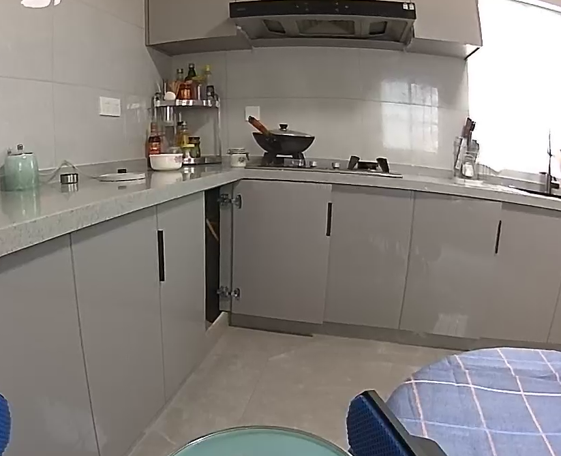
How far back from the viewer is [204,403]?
4.560 feet

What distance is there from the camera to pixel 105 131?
5.824 ft

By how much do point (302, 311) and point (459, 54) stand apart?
165.6 cm

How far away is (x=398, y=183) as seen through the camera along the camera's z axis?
180.6 centimetres

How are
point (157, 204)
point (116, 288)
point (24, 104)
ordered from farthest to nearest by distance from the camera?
1. point (24, 104)
2. point (157, 204)
3. point (116, 288)

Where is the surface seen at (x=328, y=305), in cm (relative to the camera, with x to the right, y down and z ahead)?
(23.6, 35.6, 197.4)

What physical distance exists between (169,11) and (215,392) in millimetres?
1922

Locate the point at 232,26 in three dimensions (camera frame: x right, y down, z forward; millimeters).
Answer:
(-197, -1052, 2010)

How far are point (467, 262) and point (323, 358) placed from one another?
0.804 metres

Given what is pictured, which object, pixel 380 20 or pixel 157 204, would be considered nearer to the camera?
pixel 157 204

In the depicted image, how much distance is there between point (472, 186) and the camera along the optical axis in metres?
1.773

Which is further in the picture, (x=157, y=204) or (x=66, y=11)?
(x=66, y=11)

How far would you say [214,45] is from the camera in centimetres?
223.1

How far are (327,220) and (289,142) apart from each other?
0.436m

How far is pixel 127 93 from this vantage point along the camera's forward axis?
1.954 metres

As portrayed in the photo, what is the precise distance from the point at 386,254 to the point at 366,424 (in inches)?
72.69

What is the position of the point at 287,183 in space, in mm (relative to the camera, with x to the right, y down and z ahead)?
(37, -198, 1892)

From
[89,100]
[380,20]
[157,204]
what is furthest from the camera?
[380,20]

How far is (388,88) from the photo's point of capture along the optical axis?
2277 millimetres

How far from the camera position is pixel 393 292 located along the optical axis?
191.4 centimetres

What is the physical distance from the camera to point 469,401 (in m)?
0.480

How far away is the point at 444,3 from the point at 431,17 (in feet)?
0.390

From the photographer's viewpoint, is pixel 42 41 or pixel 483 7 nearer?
pixel 42 41
